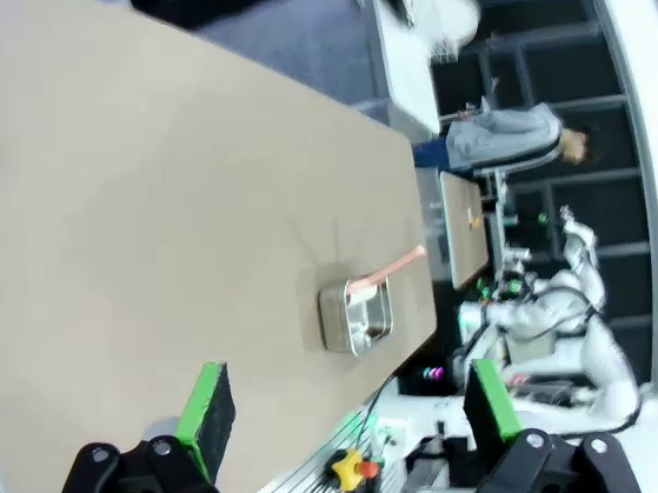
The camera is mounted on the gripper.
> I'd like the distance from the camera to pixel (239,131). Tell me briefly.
55.9 centimetres from the camera.
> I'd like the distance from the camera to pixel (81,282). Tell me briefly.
34.0 centimetres from the camera.
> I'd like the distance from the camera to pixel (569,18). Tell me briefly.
355.3 centimetres from the camera.
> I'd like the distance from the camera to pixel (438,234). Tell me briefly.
203.5 centimetres from the camera.
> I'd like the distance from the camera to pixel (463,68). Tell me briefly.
420.0 centimetres from the camera.
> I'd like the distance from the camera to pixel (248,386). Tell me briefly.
51.9 centimetres from the camera.
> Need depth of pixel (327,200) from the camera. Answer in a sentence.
Its depth is about 76.0 centimetres.
